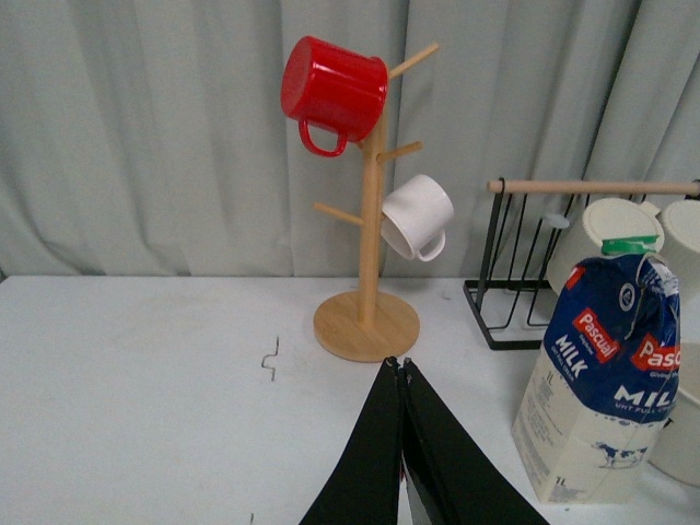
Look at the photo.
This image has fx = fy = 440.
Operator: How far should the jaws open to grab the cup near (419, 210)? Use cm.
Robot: 8.4 cm
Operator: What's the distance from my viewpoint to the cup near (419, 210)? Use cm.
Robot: 45.4 cm
